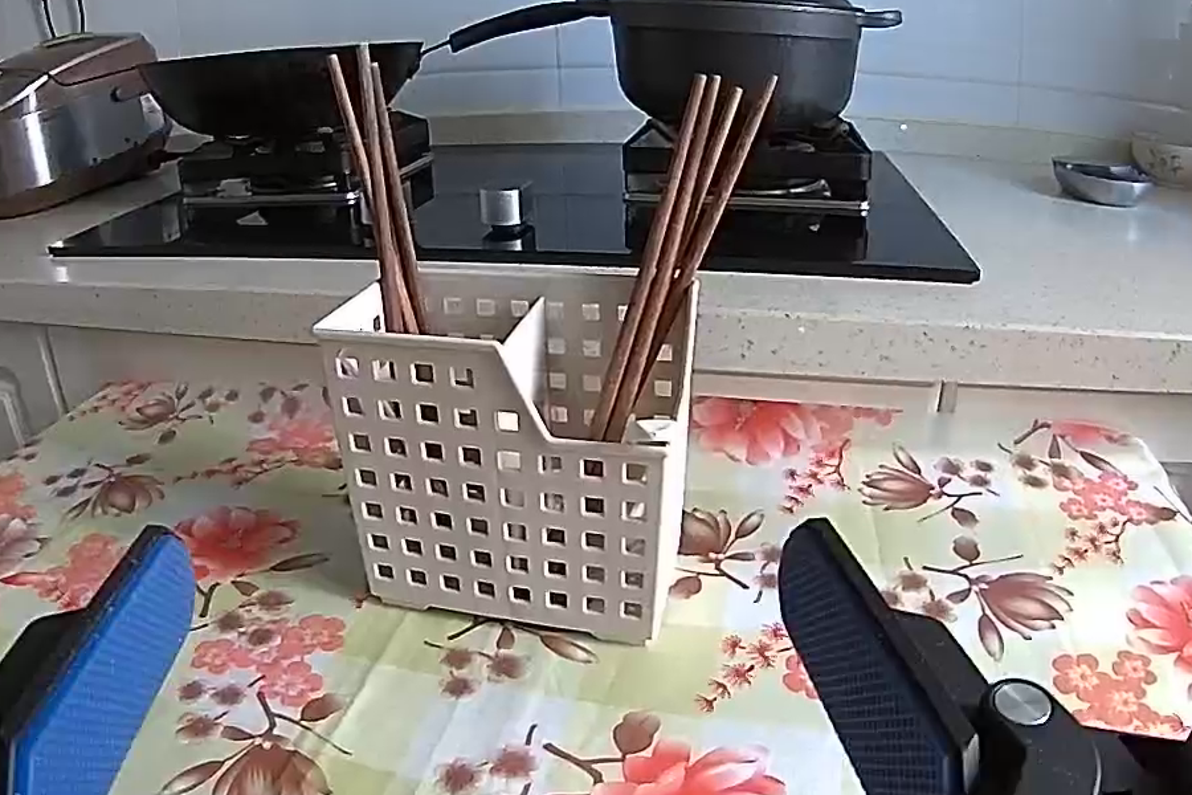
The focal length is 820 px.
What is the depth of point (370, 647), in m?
0.359
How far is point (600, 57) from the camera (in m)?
1.014
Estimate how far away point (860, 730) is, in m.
0.083
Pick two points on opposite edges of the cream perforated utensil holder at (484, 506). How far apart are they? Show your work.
Real size ~ 16.3 cm
Opposite edges: (484, 616), (509, 269)
Size in the image = sqrt((509 - 484)**2 + (616 - 269)**2) = 348 px
